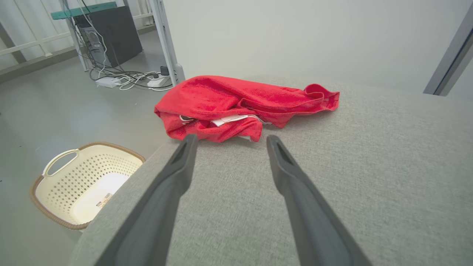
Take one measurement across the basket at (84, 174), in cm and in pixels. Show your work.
Actual size ≈ 26.2 cm
Opposite edges: (48, 216), (112, 144)
Size in the image = √((112 - 48)² + (216 - 144)²) = 96 px
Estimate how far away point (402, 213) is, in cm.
15.5
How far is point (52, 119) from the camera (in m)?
1.185
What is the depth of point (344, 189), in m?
0.179
